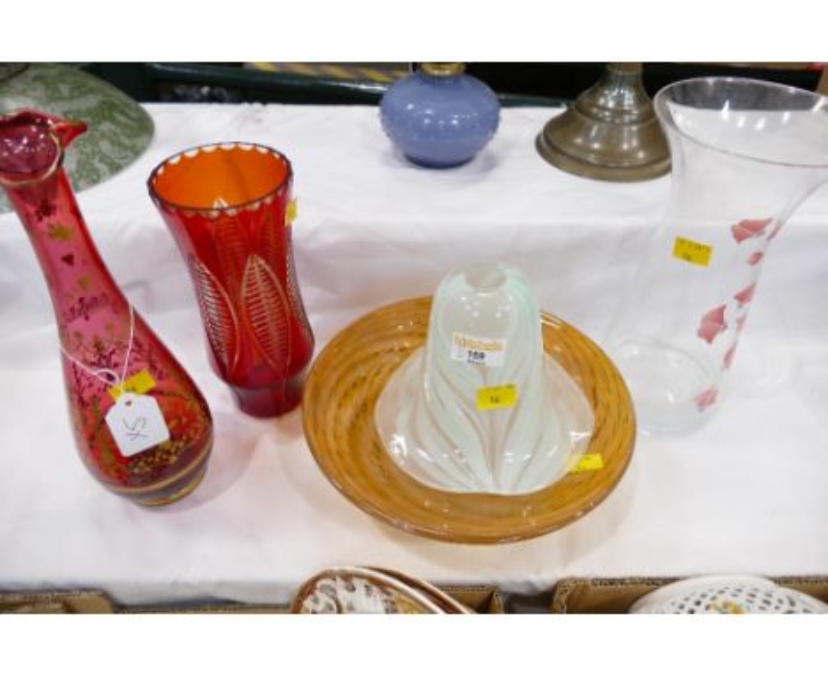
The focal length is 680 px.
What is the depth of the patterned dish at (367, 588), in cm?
52.9
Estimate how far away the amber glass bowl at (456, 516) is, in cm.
63.9
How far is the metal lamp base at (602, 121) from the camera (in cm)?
82.5
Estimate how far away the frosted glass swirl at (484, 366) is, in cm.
61.7
